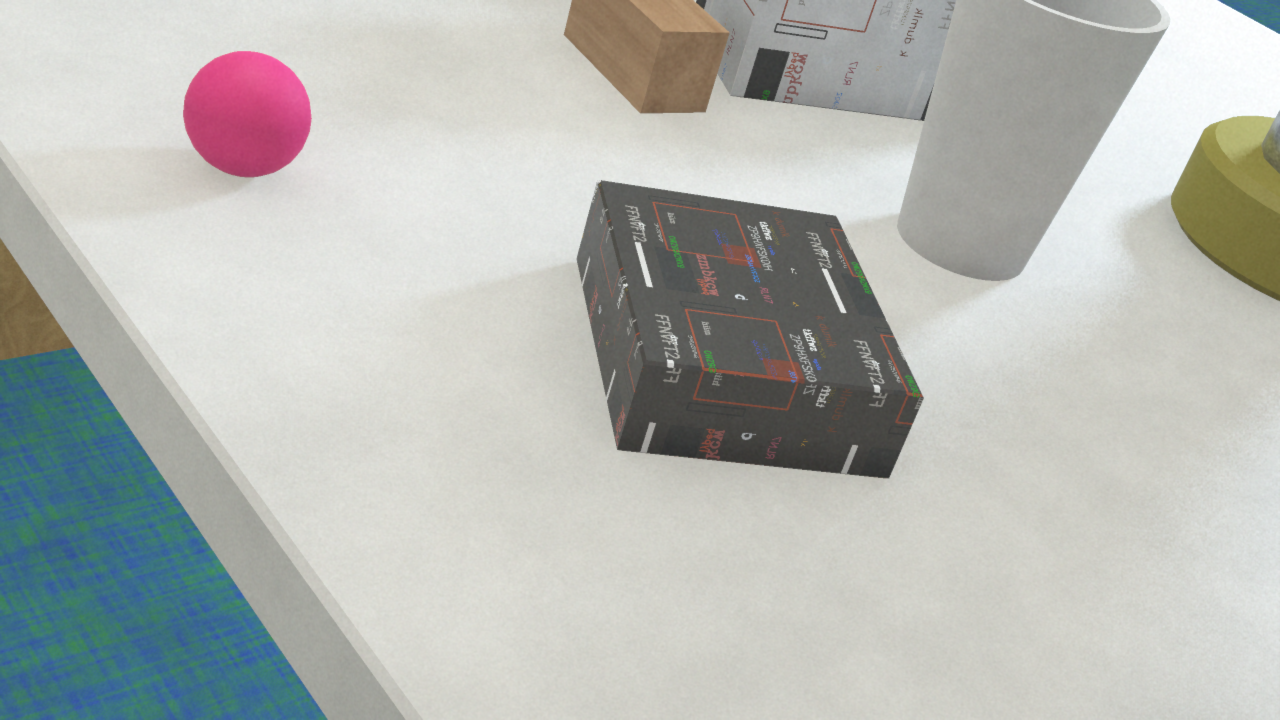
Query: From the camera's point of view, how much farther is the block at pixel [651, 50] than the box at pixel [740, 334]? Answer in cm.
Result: Depth difference is 15.4 cm.
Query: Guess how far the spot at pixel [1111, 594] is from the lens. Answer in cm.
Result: About 40.5 cm.
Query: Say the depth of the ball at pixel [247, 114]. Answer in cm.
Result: It's 44.2 cm away.
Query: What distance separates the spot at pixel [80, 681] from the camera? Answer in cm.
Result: 110.2 cm.
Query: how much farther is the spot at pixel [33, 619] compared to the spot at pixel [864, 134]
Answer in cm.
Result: Looks like 52.9 cm.
